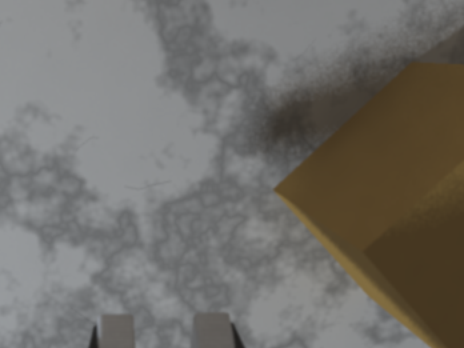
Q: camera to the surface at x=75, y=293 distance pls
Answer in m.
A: The depth is 0.169 m.
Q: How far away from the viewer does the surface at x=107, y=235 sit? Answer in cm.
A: Estimated at 16.9 cm.
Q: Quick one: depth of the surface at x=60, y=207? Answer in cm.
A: Somewhere near 16.5 cm.
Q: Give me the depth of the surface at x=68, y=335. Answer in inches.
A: 6.7 in from the camera.
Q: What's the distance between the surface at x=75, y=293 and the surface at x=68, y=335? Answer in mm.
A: That's roughly 11 mm.
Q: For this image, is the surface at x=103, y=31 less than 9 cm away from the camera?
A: no
